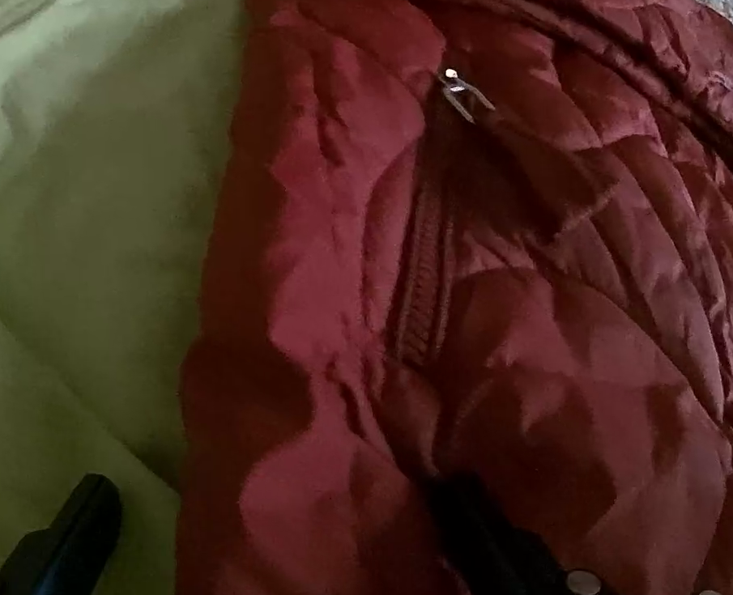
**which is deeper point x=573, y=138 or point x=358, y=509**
point x=573, y=138

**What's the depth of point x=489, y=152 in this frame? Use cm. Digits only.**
17.6

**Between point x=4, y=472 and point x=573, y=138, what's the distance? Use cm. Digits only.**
23.4

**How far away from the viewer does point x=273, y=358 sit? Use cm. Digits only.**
9.9

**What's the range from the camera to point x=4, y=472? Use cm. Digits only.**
9.7

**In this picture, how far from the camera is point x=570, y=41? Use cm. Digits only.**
24.2

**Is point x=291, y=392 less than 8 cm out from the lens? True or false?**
false

